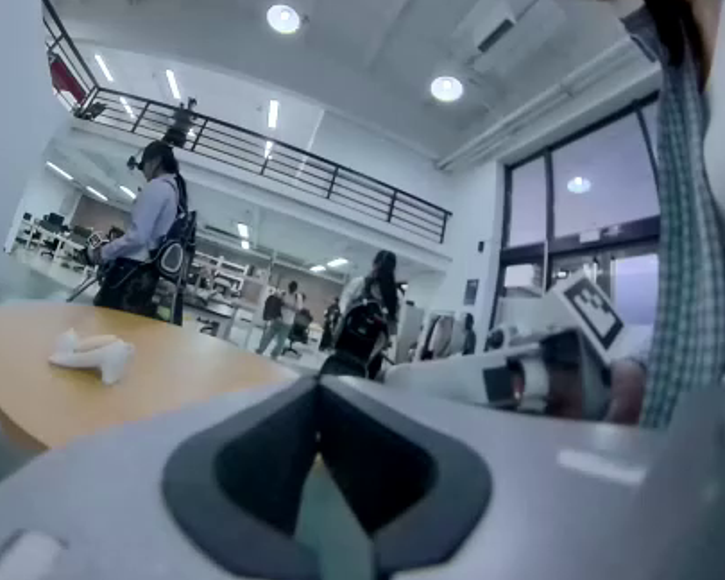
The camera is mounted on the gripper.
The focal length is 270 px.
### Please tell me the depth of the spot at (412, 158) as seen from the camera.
4.32 m

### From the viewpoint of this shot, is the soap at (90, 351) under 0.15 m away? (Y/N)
N

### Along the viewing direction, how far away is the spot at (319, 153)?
3.80 m

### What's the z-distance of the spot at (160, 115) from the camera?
2.80 m

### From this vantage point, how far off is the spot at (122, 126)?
2.64 m

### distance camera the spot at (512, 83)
3.11 m

